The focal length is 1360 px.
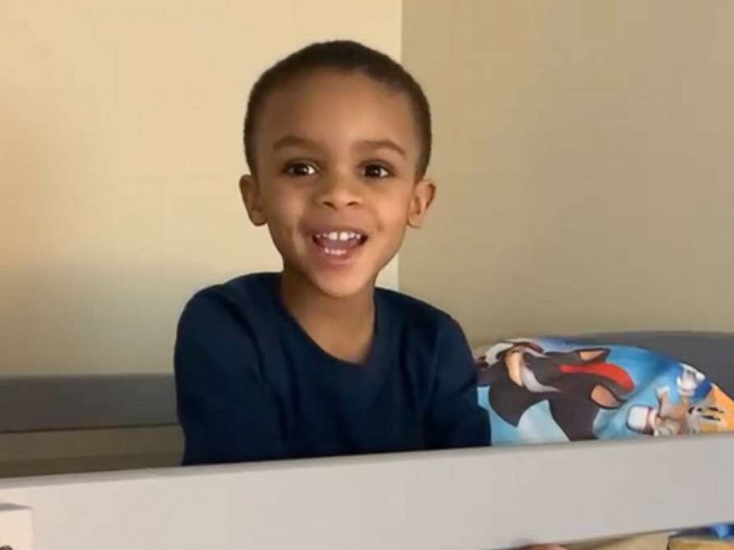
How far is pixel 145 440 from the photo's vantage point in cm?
137

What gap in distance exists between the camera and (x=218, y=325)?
874mm

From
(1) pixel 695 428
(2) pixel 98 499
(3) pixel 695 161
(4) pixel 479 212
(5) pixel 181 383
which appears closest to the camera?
(2) pixel 98 499

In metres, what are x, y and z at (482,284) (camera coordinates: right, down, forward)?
(0.13, 0.01, 1.55)

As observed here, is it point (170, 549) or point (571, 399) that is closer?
point (170, 549)

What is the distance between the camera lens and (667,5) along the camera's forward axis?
1330 mm

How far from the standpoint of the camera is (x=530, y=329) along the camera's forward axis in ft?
4.83

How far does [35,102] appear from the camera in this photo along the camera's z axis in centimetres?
140

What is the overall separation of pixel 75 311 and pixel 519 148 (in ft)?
1.68

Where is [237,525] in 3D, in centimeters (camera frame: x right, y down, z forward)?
(-6, 11, 59)

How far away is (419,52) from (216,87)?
0.27 metres

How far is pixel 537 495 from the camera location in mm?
696

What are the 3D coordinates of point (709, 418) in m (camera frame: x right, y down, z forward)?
(0.26, 0.11, 1.03)

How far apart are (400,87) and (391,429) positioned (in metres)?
0.23

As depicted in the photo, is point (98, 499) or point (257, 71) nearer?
point (98, 499)

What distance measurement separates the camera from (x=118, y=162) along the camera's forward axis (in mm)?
1460

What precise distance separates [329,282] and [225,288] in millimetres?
85

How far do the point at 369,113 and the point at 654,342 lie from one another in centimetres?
48

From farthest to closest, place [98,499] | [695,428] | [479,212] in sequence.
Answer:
1. [479,212]
2. [695,428]
3. [98,499]

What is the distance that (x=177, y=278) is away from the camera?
1.52 metres

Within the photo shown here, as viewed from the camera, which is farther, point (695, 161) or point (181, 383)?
point (695, 161)

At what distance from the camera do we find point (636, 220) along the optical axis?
1.35 meters

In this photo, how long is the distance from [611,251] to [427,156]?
19.9 inches
